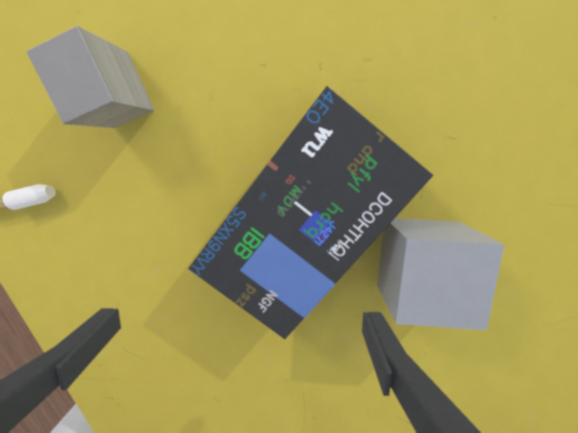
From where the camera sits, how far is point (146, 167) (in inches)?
8.23

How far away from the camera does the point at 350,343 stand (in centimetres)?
22.9

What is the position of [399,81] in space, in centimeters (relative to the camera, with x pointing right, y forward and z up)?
(6.5, 18.9, 8.0)

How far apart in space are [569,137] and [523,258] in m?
0.078

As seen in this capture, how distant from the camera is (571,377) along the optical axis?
0.226 metres

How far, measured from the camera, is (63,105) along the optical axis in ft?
0.522

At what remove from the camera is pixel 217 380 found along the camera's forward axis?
243 millimetres

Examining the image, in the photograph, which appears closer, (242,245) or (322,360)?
(242,245)

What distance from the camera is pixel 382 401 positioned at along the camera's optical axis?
239 millimetres

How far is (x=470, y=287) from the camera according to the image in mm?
165

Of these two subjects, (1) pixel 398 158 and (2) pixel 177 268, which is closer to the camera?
(1) pixel 398 158

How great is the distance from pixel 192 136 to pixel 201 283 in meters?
0.101

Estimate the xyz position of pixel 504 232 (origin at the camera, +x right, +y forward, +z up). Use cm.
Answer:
(13.8, 20.6, -1.0)

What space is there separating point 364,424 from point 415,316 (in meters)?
0.129

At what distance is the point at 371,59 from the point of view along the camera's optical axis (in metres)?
0.187

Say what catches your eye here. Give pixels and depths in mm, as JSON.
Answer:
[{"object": "block", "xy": [438, 273], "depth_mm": 164}, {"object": "box", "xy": [310, 215], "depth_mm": 171}, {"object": "plug", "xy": [27, 197], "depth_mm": 205}]

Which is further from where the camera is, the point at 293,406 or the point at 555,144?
the point at 293,406

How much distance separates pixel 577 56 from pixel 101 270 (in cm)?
32.6
